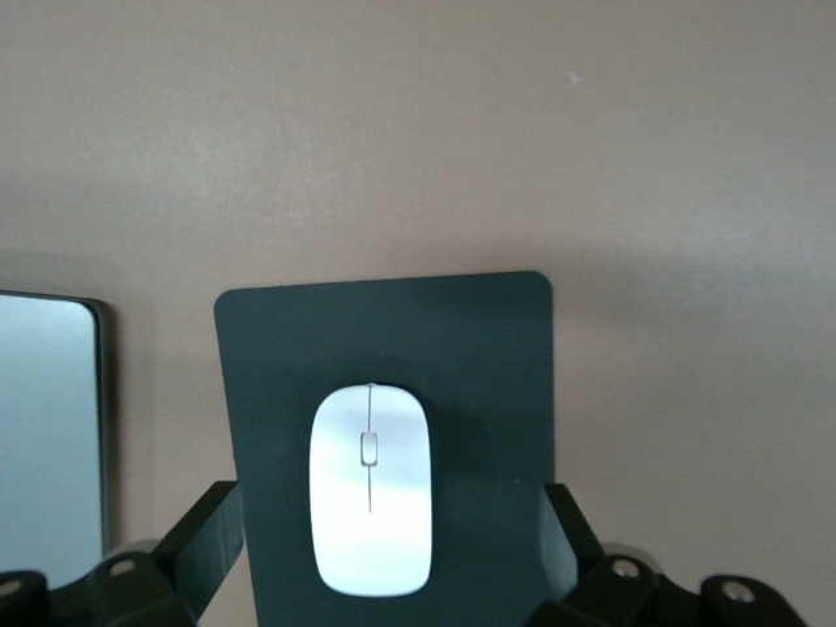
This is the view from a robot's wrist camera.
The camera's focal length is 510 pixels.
If the gripper moves 10 centimeters in the direction it points, is it still short of the mouse located at (370, 434), or not?
no
Horizontal alignment with the mouse located at (370, 434) requires moving which way, left or right?
left
